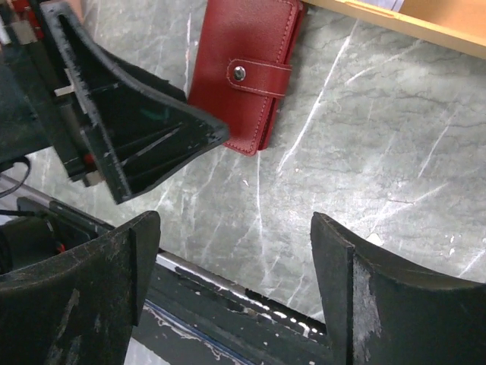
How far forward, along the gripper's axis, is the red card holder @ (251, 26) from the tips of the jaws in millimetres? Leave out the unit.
135
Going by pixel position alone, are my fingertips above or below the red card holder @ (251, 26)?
below
